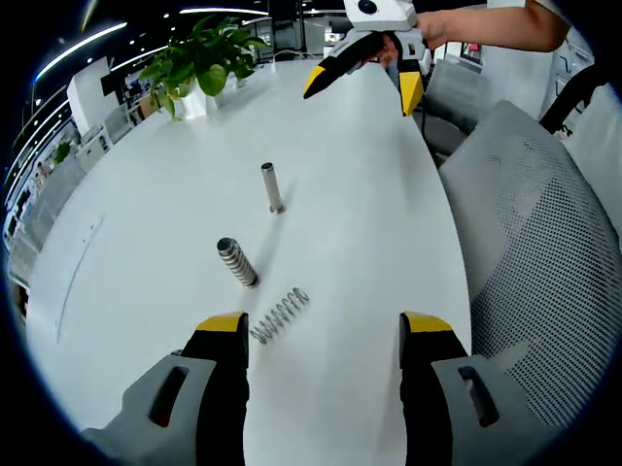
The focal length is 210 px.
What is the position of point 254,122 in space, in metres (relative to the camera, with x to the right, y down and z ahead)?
(-0.136, -0.219, 0.377)

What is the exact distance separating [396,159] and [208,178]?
10.89 inches

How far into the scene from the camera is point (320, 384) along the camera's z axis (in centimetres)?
11.6

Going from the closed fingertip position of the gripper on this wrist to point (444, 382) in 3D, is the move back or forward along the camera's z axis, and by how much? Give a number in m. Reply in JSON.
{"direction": "back", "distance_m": 0.071}

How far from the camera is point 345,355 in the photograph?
130mm

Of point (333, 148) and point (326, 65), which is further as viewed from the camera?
point (333, 148)

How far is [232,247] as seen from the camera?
0.406 ft

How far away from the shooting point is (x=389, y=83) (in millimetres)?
647

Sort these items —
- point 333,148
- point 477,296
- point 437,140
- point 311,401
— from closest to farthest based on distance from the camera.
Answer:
point 311,401
point 477,296
point 333,148
point 437,140

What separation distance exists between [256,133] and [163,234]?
242 mm

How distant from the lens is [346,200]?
0.227m

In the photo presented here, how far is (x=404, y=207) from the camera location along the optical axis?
21.9cm

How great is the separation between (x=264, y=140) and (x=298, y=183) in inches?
5.45

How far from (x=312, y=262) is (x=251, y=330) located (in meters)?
0.079

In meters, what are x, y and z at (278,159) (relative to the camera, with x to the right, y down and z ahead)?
(-0.058, -0.097, 0.281)

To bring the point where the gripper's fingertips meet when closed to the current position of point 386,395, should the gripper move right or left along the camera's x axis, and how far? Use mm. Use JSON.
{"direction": "right", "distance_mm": 46}

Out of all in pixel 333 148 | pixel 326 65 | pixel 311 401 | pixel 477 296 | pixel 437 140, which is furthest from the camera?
pixel 437 140

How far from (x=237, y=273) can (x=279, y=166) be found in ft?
0.566

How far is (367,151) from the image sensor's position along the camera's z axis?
29.1 cm

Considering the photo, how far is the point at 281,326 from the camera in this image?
5.70 inches

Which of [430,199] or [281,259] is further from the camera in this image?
[430,199]

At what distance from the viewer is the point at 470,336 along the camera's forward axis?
126mm

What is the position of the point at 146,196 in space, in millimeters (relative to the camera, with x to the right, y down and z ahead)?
(-288, -51, 251)

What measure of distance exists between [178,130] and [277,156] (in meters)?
0.384

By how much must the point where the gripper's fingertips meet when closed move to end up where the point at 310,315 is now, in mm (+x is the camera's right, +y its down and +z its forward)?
(-10, 10, 35)

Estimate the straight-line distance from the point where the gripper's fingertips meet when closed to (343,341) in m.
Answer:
0.038

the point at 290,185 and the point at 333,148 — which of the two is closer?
the point at 290,185
